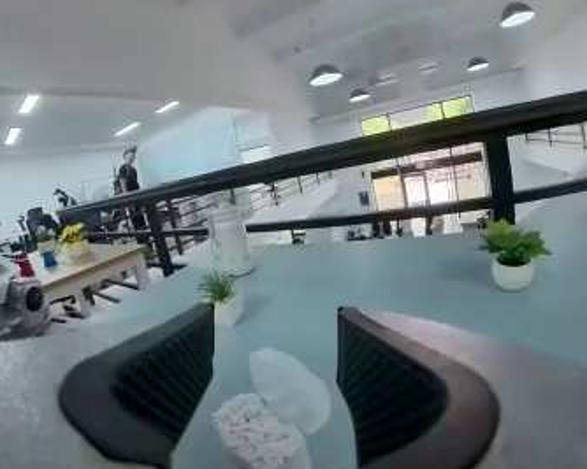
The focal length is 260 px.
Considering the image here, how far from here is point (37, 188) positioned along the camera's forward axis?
13.142 ft

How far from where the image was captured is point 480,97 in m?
4.708

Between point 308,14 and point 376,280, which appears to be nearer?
point 376,280

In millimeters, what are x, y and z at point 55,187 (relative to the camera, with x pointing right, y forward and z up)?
(-4963, 4317, 764)

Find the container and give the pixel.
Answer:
[264,450]

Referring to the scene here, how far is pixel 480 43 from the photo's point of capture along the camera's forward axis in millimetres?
3879

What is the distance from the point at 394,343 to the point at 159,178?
641.6 cm

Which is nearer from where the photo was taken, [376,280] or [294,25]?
[376,280]

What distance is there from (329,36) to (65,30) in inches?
166.86

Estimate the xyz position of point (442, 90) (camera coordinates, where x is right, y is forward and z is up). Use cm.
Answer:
(341.5, 501.6, 306.6)

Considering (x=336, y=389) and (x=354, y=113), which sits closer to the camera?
(x=336, y=389)

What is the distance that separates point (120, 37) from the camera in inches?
90.75

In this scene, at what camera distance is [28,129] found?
11.086 ft

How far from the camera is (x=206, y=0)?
281.8 cm

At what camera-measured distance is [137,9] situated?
233.4 centimetres

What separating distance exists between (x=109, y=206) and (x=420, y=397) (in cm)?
181.2

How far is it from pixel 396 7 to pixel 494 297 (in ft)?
16.862

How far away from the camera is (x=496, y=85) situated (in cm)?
447.7
